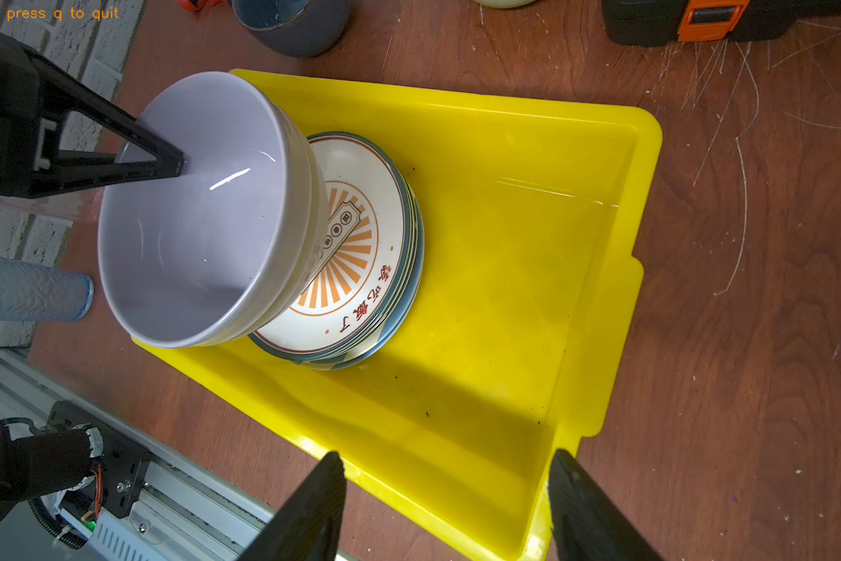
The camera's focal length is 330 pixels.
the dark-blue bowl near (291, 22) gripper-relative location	15.4 centimetres left, 16.3 centimetres up and 35.7 centimetres forward.
